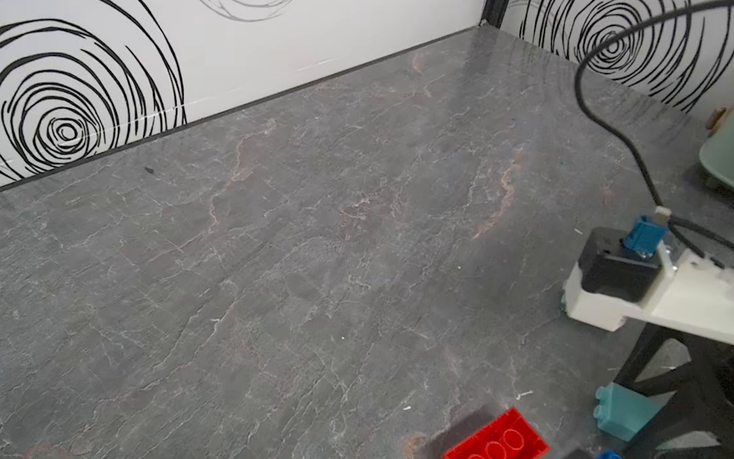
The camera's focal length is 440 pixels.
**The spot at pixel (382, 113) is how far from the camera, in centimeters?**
60.8 centimeters

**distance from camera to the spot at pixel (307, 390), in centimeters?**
31.5 centimeters

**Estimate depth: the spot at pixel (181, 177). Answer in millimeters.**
466 millimeters

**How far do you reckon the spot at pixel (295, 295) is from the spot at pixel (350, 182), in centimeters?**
16.4 centimeters

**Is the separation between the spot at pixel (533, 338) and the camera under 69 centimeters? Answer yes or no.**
Yes

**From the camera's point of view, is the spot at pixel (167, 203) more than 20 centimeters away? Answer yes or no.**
Yes

